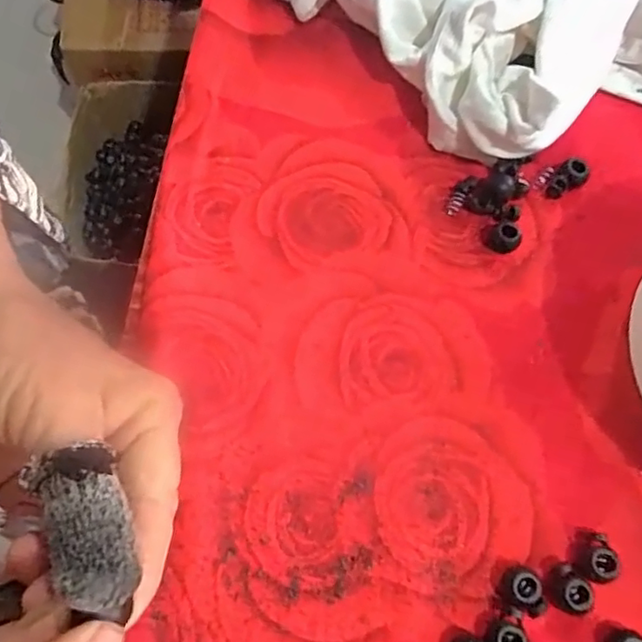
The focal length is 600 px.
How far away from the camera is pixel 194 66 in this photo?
0.331m

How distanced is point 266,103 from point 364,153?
0.061 metres

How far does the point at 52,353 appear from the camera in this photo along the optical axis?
0.189 metres

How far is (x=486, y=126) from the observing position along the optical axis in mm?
290

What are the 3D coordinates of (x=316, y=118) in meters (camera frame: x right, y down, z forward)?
(-0.002, -0.107, 0.319)

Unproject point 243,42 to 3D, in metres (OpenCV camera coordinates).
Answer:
(-0.044, -0.157, 0.340)

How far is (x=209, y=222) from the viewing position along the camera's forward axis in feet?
0.969

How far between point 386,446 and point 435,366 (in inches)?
1.76

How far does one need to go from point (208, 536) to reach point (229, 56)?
25.3 cm

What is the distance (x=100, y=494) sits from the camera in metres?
0.174

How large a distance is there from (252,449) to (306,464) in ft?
0.079

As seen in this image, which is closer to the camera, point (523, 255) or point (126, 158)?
point (523, 255)

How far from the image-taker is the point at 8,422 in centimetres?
17.9

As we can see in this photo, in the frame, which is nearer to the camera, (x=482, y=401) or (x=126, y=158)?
(x=482, y=401)

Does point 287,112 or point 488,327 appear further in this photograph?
point 287,112

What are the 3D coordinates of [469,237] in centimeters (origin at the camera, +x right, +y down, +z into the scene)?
(7.5, -4.2, 30.3)

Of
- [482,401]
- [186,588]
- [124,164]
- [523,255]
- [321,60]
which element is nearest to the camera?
[186,588]

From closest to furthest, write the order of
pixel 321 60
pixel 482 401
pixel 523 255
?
pixel 482 401 < pixel 523 255 < pixel 321 60

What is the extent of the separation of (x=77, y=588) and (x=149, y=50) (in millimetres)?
689

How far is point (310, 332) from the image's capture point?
10.81 inches

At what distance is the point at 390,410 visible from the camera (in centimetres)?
26.6

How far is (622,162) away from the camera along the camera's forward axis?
32.4cm

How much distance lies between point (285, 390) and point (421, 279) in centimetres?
8.7
